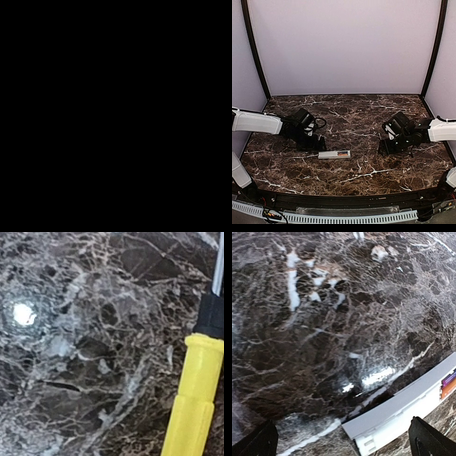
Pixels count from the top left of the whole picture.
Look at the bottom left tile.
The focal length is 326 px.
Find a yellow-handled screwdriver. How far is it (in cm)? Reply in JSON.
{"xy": [189, 425], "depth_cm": 12.6}
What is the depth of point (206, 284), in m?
0.141
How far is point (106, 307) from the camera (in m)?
0.150
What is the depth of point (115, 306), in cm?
14.9
